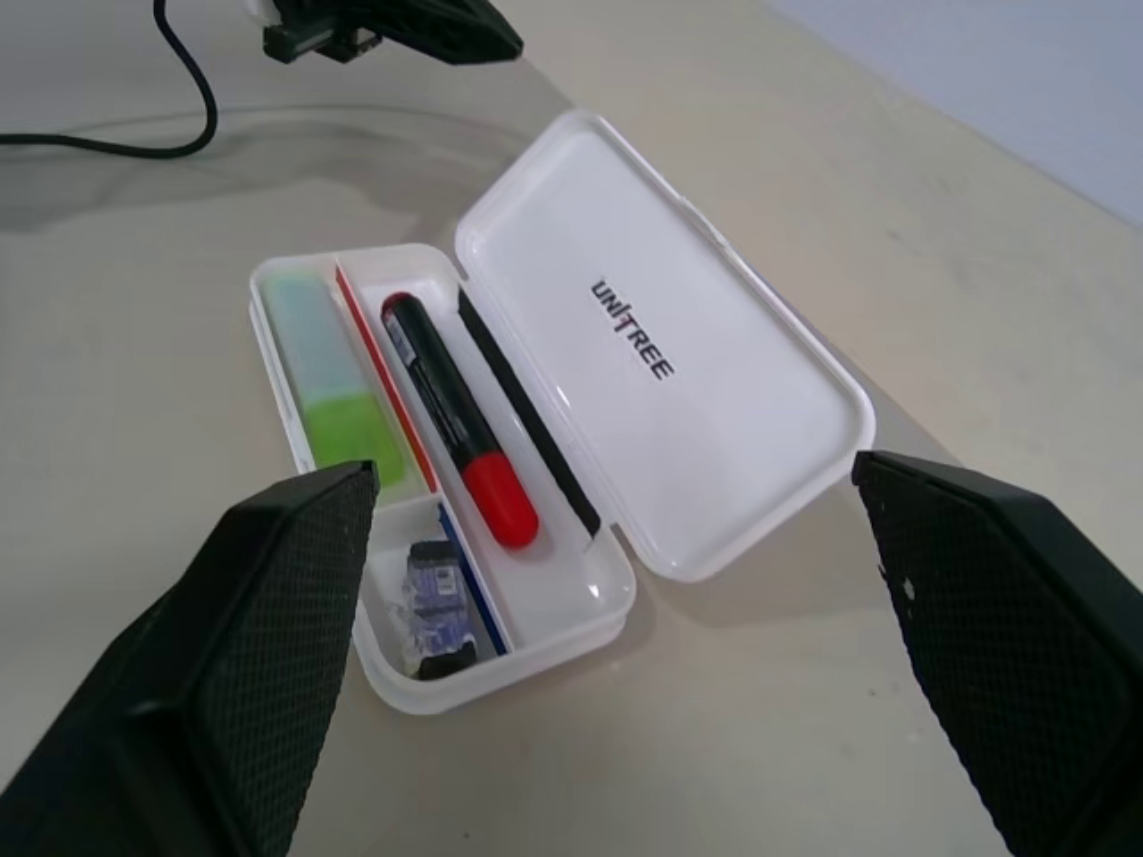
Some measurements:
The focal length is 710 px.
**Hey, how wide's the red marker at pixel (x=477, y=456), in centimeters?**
1.6 cm.

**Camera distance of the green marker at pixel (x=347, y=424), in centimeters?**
24.7 cm.

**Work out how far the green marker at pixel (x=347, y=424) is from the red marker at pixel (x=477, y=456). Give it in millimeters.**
47 mm.

